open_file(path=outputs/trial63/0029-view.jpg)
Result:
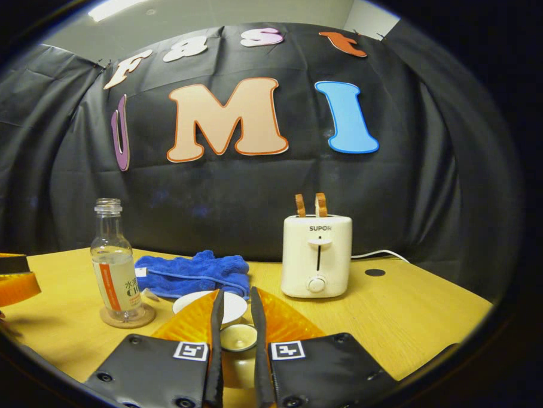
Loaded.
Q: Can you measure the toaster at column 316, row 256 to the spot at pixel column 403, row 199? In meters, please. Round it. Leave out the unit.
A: 0.40
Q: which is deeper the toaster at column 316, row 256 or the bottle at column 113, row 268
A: toaster
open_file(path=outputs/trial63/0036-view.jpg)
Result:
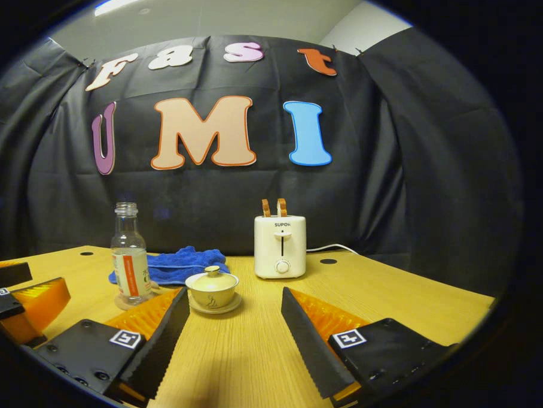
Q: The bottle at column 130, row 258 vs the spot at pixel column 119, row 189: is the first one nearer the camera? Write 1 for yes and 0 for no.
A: 1
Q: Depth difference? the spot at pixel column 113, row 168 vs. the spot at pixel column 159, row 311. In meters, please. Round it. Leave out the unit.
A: 0.42
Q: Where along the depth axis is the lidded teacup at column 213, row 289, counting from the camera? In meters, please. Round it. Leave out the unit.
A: 0.25
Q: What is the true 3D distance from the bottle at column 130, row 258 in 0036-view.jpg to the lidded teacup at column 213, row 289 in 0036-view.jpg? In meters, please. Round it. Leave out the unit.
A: 0.15
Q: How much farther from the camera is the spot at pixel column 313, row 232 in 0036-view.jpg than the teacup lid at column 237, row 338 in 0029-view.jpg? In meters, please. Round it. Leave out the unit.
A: 0.60
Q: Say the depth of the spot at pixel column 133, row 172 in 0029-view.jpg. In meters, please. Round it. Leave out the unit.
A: 0.56
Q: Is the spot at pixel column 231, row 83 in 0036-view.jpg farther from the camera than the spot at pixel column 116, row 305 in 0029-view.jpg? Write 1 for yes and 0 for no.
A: 1
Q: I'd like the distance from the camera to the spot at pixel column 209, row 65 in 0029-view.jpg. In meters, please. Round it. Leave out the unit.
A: 0.53
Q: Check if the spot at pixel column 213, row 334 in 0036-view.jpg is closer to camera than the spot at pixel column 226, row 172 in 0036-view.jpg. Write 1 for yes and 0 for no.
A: 1
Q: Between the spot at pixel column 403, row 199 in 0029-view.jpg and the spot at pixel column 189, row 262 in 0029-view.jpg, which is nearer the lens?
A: spot at pixel column 189, row 262 in 0029-view.jpg
